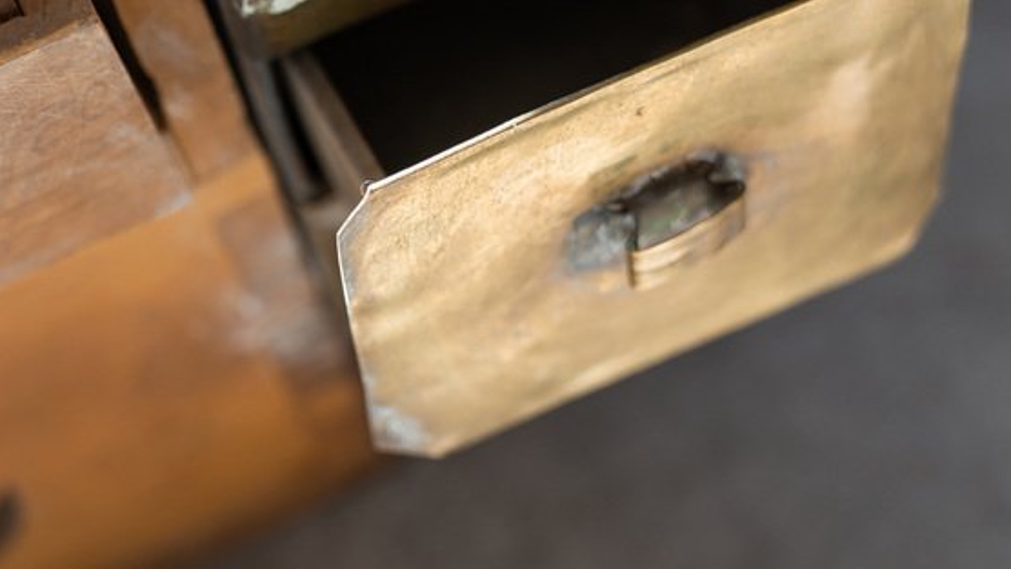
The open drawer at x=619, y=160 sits 16.4 in from the camera.
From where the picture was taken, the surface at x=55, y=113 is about 16.4 in away.
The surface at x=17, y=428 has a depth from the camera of 21.6 in.
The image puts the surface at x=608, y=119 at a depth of 16.0 in.
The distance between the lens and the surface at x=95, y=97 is 16.4 in.
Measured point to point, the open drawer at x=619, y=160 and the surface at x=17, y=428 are 7.4 in apart.
